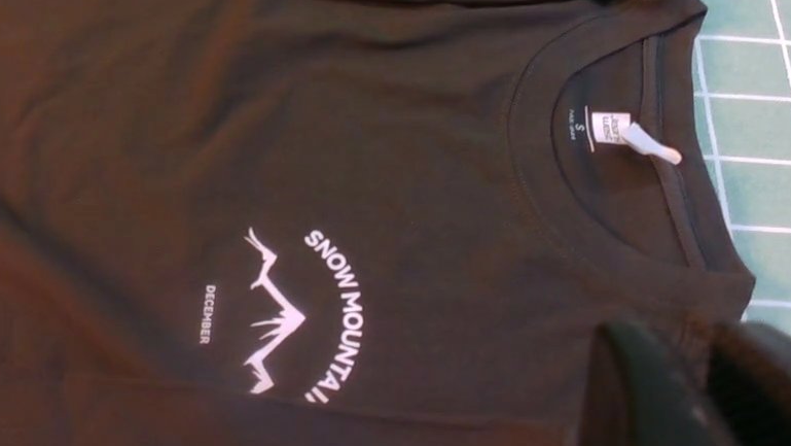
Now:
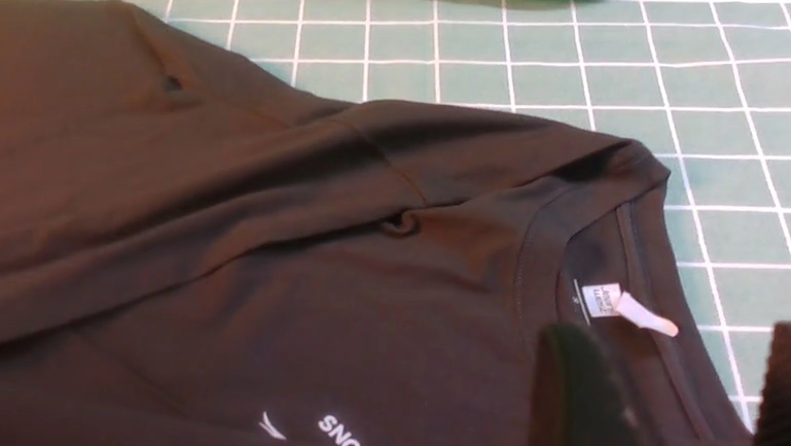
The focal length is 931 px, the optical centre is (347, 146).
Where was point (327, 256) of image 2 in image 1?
[317, 74]
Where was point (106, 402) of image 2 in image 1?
[89, 209]
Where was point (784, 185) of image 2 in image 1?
[790, 18]
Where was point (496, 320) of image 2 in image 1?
[487, 143]
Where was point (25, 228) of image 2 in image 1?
[1, 32]
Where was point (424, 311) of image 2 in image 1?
[414, 132]
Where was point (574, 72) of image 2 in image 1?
out of view
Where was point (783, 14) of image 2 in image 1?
out of view
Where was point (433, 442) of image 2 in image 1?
[418, 258]
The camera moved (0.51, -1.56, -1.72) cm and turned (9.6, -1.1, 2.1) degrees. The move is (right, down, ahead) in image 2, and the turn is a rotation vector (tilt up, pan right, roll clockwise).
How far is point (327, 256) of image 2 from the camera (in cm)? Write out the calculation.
Same point in image 1: (317, 74)
Lens distortion: small
Corrected for the turn = (317, 74) rotated by (-9.6, 1.1, -2.1) degrees = (335, 231)
Parallax in y = 231 - 256 = -25 px
Pixels from centre = 231 - 146 = 85 px
Depth = (focal length * move down - pixels from centre * move ahead) / parallax = (931 * (-1.56) - 85 * (-1.72)) / (-25) = (-1452.36 - (-146.2)) / (-25) = -1306.16 / (-25) = 52.2 cm
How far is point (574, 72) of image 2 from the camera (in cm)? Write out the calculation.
Same point in image 1: out of view, so can't triangulate
Estimated depth: about 62.5 cm
